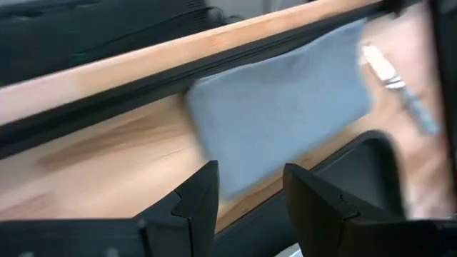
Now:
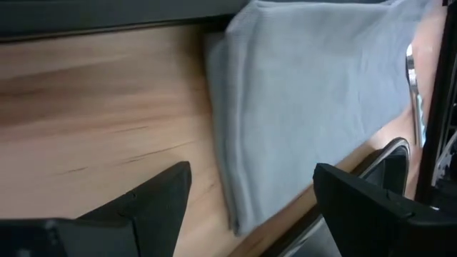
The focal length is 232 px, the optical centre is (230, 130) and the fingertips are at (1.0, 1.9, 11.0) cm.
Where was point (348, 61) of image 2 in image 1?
[292, 86]
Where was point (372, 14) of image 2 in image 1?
[289, 59]
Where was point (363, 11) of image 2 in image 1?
[278, 60]
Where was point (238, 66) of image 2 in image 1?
[197, 110]
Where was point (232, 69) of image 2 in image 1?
[194, 112]
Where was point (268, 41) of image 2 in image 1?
[212, 96]
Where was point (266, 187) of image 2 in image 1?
[237, 171]
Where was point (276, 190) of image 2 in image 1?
[247, 171]
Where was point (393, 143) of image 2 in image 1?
[363, 136]
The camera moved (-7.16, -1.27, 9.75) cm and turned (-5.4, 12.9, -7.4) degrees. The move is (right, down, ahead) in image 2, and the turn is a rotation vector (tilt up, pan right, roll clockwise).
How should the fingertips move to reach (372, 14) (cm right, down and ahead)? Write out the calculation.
In image 1: (289, 59)
Lens distortion: small
With the camera's turn undone = (289, 59) rotated by (5.4, -12.9, 7.4) degrees = (247, 42)
Shift in x = 247 − 372 = -125 px
Pixels from centre = 247 − 230 = 17 px
Depth = (focal length × move right − pixels from centre × move ahead) ÷ shift = (232 × (-7.16) − 17 × 9.75) ÷ (-125) = (-1661.12 − 165.75) ÷ (-125) = -1826.87 ÷ (-125) = 14.6 cm
Right of the camera ≈ 9.1 cm
Down from the camera ≈ -7.4 cm
Offset = (right, down, depth) − fingertips = (9.1, -7.4, 14.6) − (1.0, 1.9, 11.0) = (8.1, -9.3, 3.6) cm
Between the fingers? no
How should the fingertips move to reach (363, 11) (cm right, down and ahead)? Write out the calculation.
In image 1: (278, 60)
Lens distortion: small
With the camera's turn undone = (278, 60) rotated by (5.4, -12.9, 7.4) degrees = (236, 41)
Shift in x = 236 − 363 = -127 px
Pixels from centre = 236 − 230 = 6 px
Depth = (focal length × move right − pixels from centre × move ahead) ÷ shift = (232 × (-7.16) − 6 × 9.75) ÷ (-127) = (-1661.12 − 58.5) ÷ (-127) = -1719.62 ÷ (-127) = 13.5 cm
Right of the camera ≈ 7.9 cm
Down from the camera ≈ -7.1 cm
Offset = (right, down, depth) − fingertips = (7.9, -7.1, 13.5) − (1.0, 1.9, 11.0) = (6.9, -9.0, 2.5) cm
Between the fingers? no
